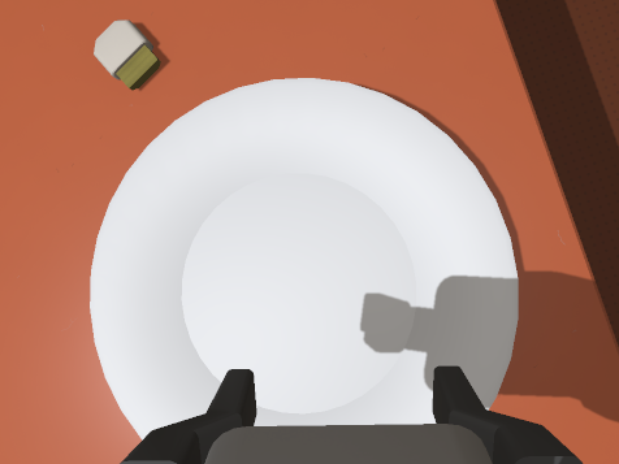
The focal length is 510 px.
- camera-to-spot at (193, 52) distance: 302mm
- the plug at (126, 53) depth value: 296mm
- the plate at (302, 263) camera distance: 279mm
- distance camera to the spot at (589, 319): 254mm
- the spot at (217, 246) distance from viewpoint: 288mm
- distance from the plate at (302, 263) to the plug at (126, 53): 157mm
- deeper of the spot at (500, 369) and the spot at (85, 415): the spot at (85, 415)
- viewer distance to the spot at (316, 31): 289mm
